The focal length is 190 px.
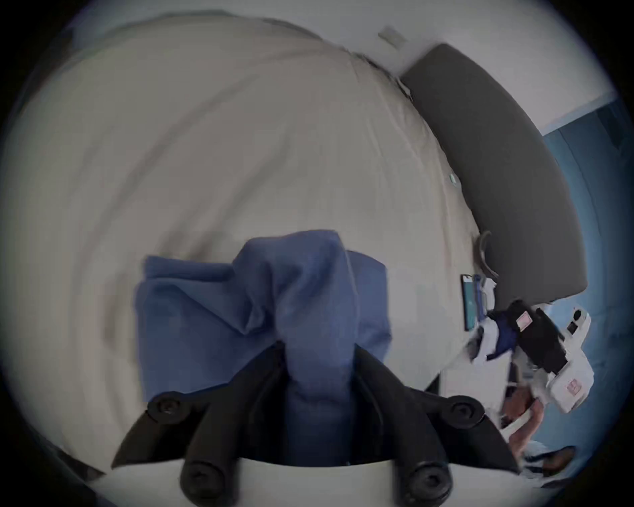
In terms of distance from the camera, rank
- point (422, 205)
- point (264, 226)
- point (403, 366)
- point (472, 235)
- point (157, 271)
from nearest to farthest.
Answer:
point (157, 271)
point (264, 226)
point (403, 366)
point (422, 205)
point (472, 235)

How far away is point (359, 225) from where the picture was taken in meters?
0.252

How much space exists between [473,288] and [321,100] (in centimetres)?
63.2

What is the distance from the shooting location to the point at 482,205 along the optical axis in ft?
1.928

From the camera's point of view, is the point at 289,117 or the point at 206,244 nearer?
the point at 206,244

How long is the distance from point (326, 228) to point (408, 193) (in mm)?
240

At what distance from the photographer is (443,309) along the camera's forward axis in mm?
329

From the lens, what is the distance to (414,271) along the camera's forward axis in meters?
0.296

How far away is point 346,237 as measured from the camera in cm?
23.5

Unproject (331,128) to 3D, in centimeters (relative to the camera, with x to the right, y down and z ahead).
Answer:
(2.5, -21.9, 28.8)

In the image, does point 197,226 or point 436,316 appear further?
point 436,316

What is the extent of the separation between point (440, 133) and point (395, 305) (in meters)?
0.959

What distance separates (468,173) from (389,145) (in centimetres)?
57.1

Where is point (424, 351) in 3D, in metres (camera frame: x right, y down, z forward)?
(0.187, 0.171, 0.270)

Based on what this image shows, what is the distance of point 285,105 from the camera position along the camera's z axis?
25.2 centimetres

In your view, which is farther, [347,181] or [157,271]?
[347,181]

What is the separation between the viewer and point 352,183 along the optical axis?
26.9 cm

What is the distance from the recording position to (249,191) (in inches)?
7.37

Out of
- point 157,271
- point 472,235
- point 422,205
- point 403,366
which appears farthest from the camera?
point 472,235

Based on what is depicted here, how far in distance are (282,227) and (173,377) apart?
17.5 cm

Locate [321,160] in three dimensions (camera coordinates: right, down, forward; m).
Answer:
(0.006, -0.132, 0.251)

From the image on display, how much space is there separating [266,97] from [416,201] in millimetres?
351

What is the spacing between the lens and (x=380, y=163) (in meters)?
0.329
